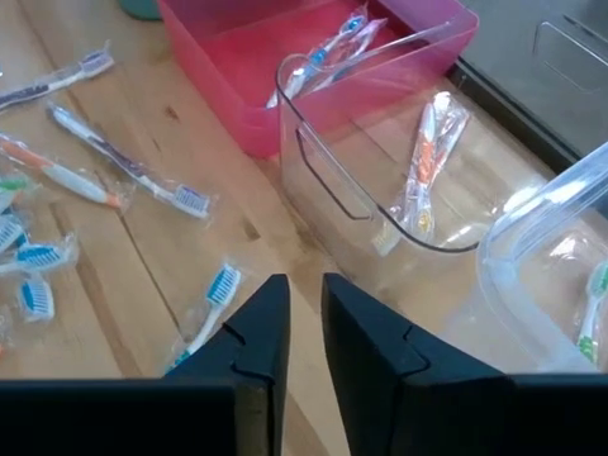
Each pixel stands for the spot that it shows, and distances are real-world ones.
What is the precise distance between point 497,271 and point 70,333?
256mm

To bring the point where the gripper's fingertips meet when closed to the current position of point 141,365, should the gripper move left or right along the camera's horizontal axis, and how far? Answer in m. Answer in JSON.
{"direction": "left", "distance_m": 0.108}

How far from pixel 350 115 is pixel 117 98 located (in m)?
0.218

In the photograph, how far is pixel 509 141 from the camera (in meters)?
0.411

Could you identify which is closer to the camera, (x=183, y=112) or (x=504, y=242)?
(x=504, y=242)

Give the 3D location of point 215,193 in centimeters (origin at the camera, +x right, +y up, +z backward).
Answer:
(-7.3, 2.9, -33.7)

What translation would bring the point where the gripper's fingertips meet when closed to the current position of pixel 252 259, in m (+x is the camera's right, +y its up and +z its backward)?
(-0.042, -0.006, -0.202)

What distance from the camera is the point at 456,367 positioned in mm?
64

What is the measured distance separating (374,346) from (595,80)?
0.378 meters

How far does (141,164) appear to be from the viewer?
13.38 inches

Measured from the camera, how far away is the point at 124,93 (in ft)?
1.243

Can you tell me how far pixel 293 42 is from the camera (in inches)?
17.53

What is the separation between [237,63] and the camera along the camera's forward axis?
0.419m

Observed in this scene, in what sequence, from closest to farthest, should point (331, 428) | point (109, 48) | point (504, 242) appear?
1. point (504, 242)
2. point (331, 428)
3. point (109, 48)

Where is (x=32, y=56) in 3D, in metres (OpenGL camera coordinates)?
(-0.270, 0.170, -0.387)

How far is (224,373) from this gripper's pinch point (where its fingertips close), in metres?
0.053

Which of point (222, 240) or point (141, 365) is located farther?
point (222, 240)

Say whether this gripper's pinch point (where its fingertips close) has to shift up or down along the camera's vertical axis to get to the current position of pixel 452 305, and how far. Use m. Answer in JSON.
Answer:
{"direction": "down", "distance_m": 0.040}

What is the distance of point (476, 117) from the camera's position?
421 mm

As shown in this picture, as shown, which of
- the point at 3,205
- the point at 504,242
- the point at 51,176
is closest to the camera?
the point at 504,242

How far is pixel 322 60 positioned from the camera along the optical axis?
1.380 ft

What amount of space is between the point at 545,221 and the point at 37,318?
29.9 cm

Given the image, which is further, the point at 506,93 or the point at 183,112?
the point at 506,93

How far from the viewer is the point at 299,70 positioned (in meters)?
0.394

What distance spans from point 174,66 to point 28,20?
17.1cm

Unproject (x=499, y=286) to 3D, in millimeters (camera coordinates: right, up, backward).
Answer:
(73, -22, -160)

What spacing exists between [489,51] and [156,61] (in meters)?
0.328
